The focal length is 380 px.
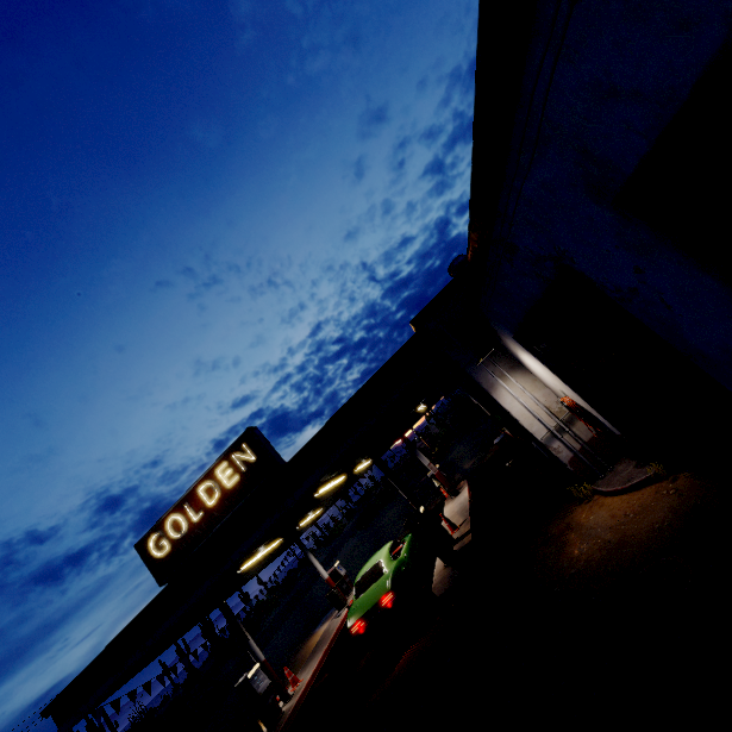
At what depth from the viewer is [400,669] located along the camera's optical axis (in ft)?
26.3

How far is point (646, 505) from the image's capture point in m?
5.83

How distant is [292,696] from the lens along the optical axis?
39.9 feet

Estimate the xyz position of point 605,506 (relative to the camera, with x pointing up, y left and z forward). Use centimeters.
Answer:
(-247, -421, 671)

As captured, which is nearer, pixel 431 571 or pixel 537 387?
pixel 537 387

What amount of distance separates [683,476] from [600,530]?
149cm

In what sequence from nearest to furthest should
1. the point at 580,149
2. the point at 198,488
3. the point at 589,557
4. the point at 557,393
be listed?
the point at 580,149 → the point at 589,557 → the point at 557,393 → the point at 198,488

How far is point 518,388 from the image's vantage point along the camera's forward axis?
26.1 feet

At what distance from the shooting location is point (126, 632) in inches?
372

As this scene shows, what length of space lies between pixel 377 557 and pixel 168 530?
6537 mm

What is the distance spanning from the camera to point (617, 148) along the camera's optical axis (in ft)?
6.45

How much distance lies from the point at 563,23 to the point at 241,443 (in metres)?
11.6

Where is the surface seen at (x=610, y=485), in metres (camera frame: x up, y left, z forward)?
(-2.16, -4.42, 6.90)

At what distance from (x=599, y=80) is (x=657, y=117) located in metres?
0.32

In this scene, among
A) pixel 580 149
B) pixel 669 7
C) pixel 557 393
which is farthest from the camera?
pixel 557 393

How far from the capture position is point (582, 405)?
6726 millimetres

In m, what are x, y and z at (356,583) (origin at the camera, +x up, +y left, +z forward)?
(-6.62, 0.28, 11.64)

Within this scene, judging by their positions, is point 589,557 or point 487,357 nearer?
point 589,557

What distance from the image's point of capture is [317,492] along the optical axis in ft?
38.8

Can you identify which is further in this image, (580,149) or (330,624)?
(330,624)

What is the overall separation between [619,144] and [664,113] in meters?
0.30

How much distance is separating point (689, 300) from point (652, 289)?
9.8 inches

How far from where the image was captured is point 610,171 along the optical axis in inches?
83.7
